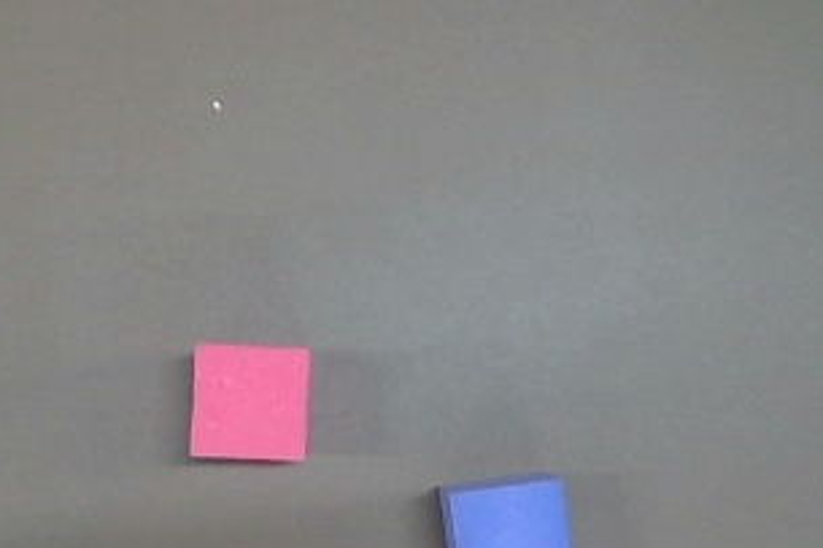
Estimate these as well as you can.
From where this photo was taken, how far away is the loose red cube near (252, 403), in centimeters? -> 54.3 centimeters
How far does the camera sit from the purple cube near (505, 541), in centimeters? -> 54.4 centimeters
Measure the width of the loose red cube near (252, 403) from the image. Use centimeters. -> 6.0 centimeters
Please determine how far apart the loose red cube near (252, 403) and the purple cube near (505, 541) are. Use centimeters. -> 15.0 centimeters
